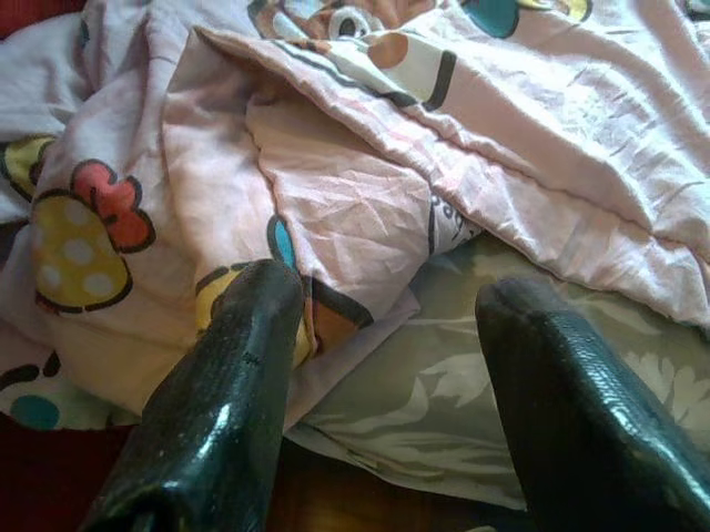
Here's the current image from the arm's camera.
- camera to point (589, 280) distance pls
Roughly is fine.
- 0.28 m
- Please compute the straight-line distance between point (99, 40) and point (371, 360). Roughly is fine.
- 0.30 m
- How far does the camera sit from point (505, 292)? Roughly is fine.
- 0.09 m
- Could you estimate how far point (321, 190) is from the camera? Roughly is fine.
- 0.25 m
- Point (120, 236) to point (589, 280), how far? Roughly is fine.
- 0.27 m
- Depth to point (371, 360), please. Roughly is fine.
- 0.30 m
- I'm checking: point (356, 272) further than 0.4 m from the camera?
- No
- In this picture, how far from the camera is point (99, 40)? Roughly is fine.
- 0.32 m
